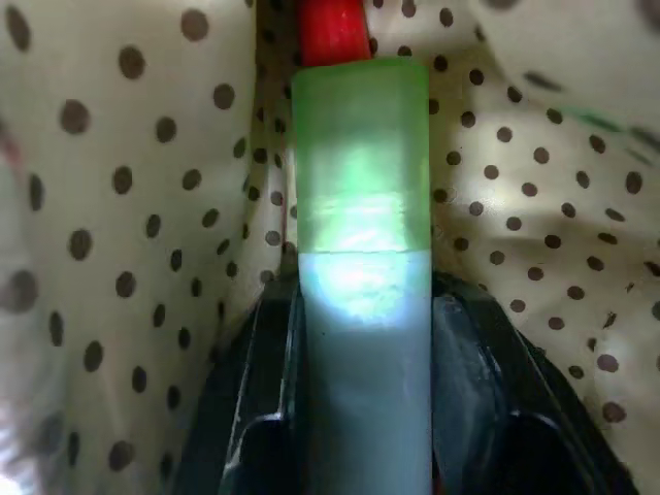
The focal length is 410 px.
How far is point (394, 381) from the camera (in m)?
0.080
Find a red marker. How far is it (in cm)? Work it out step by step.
Position in the image: (332, 30)
Opposite edges: (299, 34), (366, 29)
Apparent span = √((366 - 299)² + (34 - 29)²) = 67 px
Actual span ≈ 1.4 cm
Depth = focal length · actual span / apparent span = 410 · 1.4 / 67 = 8.6 cm
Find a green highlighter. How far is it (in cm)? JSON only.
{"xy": [361, 207], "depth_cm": 8.0}
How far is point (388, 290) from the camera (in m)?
0.080
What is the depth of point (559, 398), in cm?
6.2
